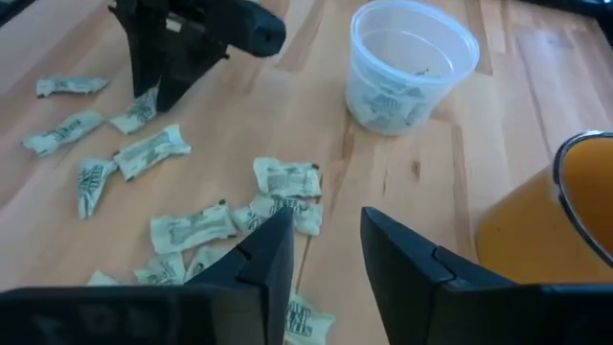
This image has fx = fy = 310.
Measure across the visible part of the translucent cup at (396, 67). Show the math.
Physical size ≈ 9.0 cm
Edge pixels: (350, 64), (469, 73)
Size in pixels = √((469 − 350)² + (73 − 64)²) = 119 px
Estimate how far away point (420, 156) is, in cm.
29.5
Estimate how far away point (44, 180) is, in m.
0.241
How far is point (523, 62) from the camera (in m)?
0.393
